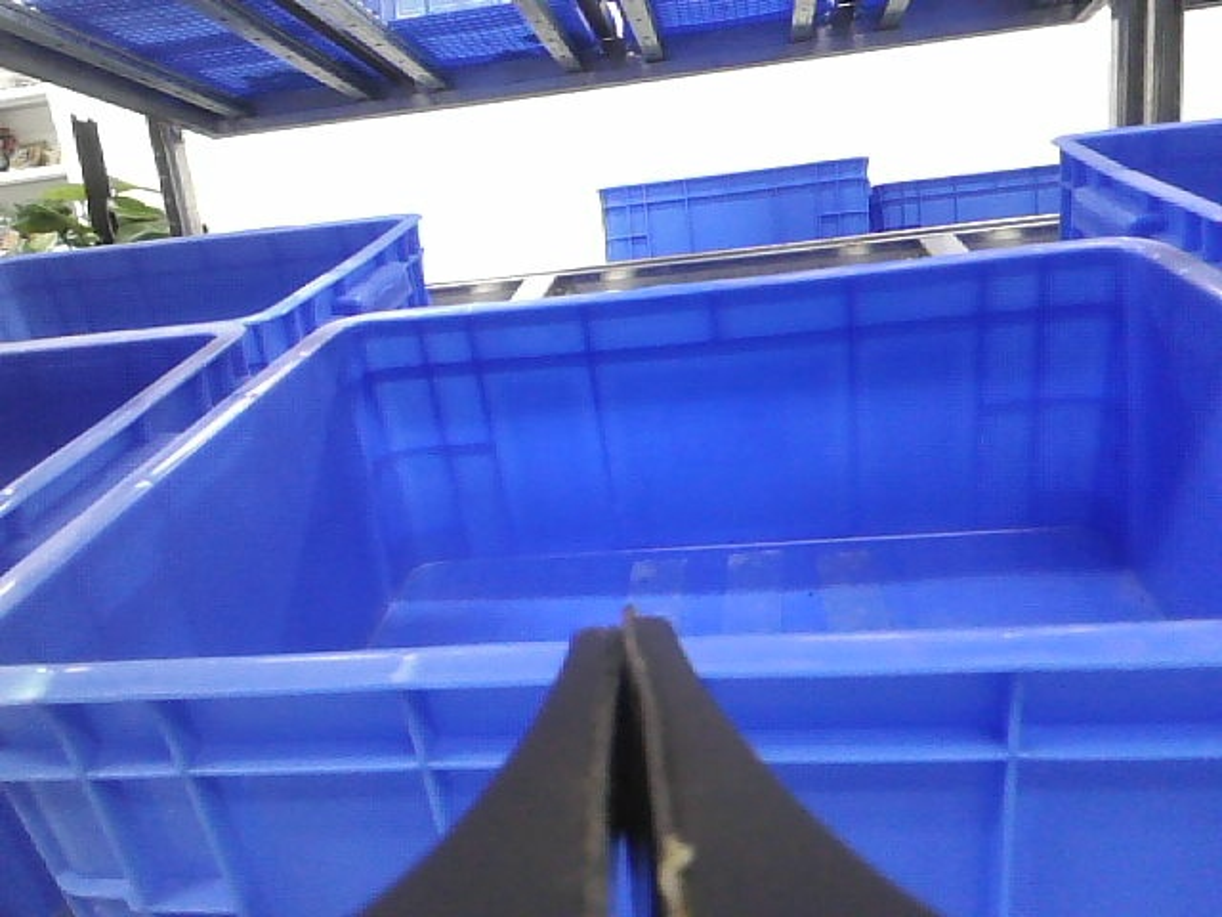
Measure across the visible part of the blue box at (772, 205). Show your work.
Physical size ≈ 41.7 cm
Edge pixels: (606, 226), (869, 194)
Size in the image = √((869 - 606)² + (226 - 194)²) = 265 px
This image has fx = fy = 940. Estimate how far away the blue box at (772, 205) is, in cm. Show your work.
Depth = focal length × physical size / size in the image = 940 × 41.7 / 265 = 147.9 cm
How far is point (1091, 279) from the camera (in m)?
0.468
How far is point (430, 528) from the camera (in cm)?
56.7
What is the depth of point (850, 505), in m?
0.530
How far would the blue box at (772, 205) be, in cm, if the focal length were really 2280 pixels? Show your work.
Depth = focal length × physical size / size in the image = 2280 × 41.7 / 265 = 358.8 cm
